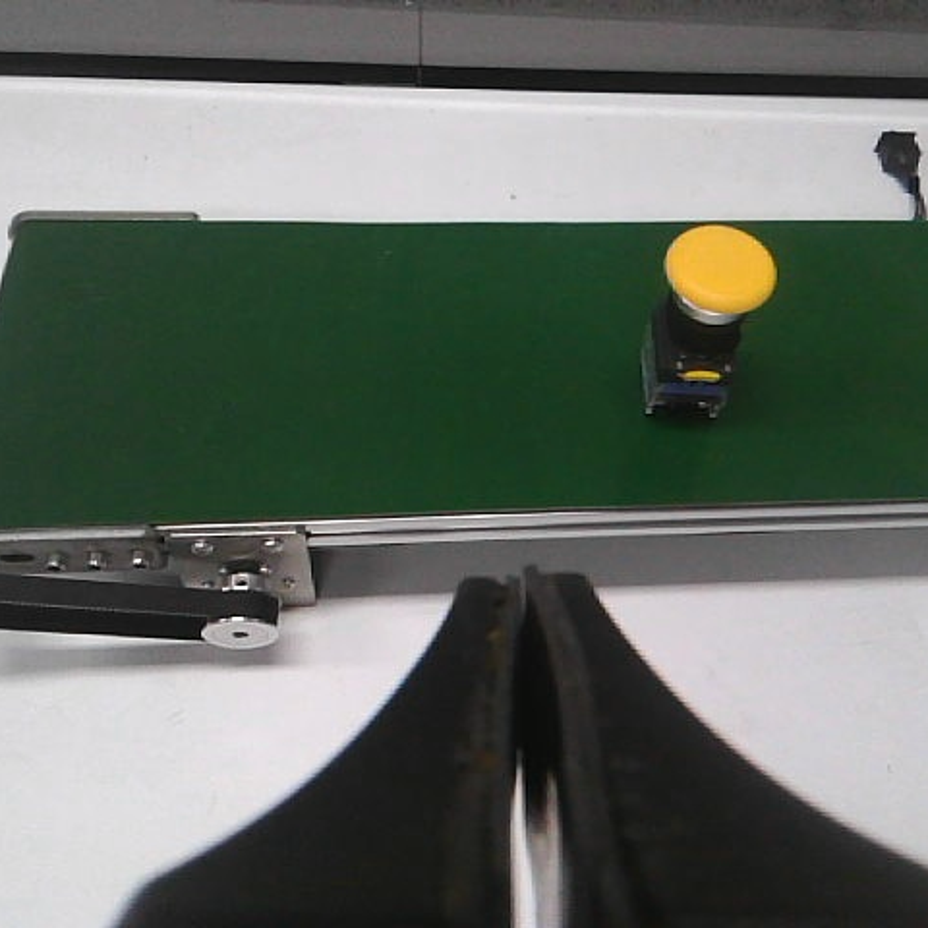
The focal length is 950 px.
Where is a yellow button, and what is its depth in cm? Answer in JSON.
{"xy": [720, 269], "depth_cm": 32.7}
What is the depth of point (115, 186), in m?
0.52
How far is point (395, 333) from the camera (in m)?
0.39
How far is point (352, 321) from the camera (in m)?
0.39
